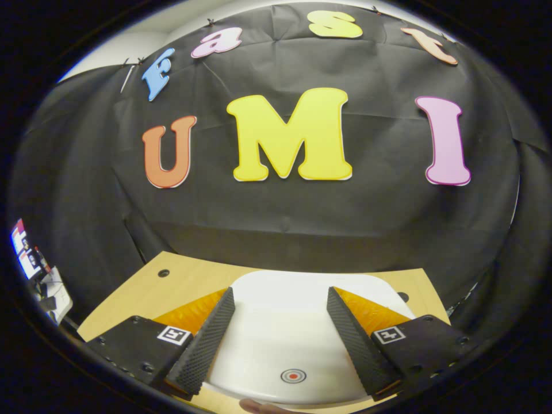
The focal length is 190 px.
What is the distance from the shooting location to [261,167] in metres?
0.523

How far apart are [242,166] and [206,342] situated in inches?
20.60

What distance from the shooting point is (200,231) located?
2.149 feet

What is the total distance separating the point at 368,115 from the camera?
0.378 metres

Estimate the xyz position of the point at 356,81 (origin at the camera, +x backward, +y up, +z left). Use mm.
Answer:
(-352, 395, -215)

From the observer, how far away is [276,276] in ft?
0.736

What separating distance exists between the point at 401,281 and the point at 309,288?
498mm

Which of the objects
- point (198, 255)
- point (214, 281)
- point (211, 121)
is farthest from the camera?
point (198, 255)

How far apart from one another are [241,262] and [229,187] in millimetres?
324

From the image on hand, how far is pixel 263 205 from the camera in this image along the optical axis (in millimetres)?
564

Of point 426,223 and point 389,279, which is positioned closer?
point 426,223

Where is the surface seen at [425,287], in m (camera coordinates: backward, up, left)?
(-0.399, -0.299, -0.497)

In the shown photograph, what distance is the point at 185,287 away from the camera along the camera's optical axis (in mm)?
539

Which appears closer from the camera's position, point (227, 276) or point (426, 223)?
point (426, 223)

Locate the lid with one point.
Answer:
[286,328]

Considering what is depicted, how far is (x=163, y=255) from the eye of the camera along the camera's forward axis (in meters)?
0.744

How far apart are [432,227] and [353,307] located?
1.706 ft

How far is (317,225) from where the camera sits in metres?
0.530
